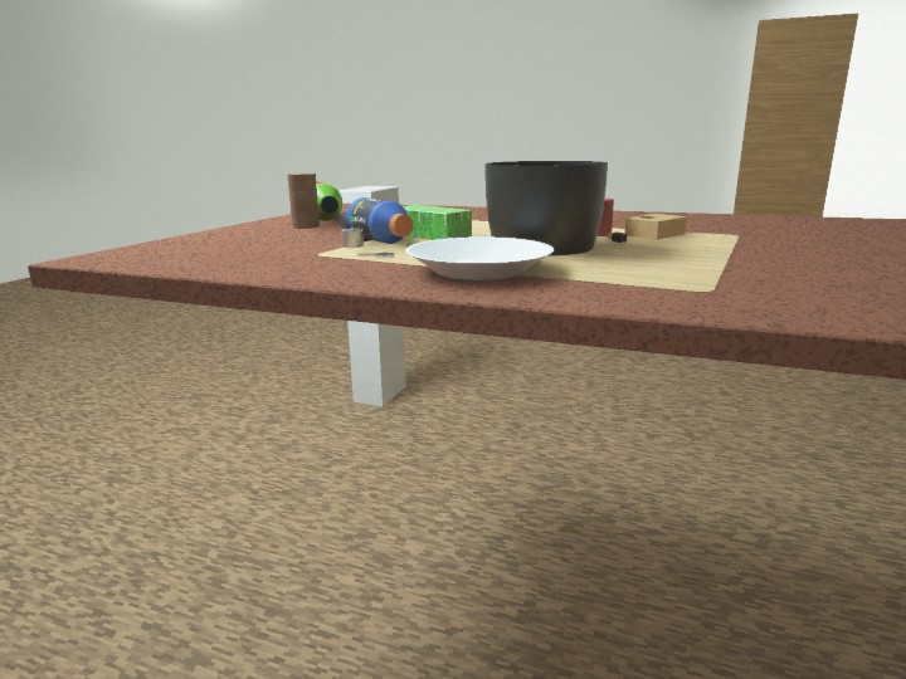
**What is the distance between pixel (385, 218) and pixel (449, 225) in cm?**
Approximately 9.4 cm.

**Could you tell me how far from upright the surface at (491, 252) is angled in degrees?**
Approximately 60°.

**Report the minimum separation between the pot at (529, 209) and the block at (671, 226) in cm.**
Approximately 8.4 cm.

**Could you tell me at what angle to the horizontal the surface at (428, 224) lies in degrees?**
Approximately 90°.

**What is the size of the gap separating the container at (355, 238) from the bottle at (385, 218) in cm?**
Approximately 0.8 cm.

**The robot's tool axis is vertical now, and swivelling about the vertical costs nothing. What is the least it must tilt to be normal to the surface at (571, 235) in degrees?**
Approximately 79°.

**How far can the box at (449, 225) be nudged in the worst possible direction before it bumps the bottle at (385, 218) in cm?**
Approximately 1.2 cm.

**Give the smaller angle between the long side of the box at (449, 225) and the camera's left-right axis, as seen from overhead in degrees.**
Approximately 43°.

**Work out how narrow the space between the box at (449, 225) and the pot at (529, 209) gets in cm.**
Approximately 5.2 cm.

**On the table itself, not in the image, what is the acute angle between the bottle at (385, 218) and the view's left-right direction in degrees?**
Approximately 56°.

